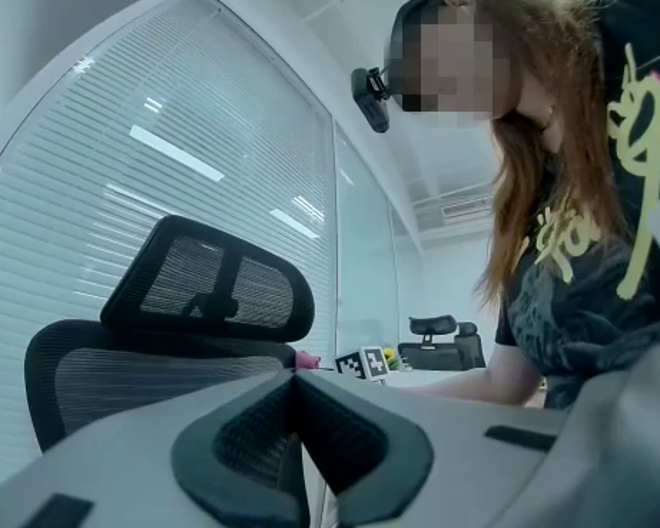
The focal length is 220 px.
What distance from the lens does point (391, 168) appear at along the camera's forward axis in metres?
2.66

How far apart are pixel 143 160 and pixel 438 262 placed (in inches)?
160.33

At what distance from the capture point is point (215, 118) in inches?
20.21

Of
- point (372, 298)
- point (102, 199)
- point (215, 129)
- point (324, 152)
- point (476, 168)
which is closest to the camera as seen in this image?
point (102, 199)

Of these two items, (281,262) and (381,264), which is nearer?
(281,262)

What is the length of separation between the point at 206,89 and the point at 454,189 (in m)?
3.77

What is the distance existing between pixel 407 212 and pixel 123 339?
10.814ft

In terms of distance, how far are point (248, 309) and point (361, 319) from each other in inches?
33.55

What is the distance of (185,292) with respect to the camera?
0.800 ft

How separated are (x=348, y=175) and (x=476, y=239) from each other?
128.09 inches

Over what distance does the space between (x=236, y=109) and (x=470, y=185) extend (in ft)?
12.23

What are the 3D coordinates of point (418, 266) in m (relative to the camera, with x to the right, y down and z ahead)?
(1.410, 0.050, 3.415)

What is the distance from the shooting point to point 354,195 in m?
1.33

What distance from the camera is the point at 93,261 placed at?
23.7 cm

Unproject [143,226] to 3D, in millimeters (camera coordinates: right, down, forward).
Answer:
(-365, -74, 327)

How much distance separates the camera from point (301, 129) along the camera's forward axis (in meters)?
0.93

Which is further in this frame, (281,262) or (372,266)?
(372,266)

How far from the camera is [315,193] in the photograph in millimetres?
930

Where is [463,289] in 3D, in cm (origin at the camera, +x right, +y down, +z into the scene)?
(220.6, 42.7, 341.6)

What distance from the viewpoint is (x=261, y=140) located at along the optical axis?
2.233 feet

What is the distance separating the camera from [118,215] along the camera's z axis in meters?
0.28

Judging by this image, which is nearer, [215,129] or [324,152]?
[215,129]

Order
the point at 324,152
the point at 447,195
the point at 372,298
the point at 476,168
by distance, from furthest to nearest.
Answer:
the point at 447,195 → the point at 476,168 → the point at 372,298 → the point at 324,152
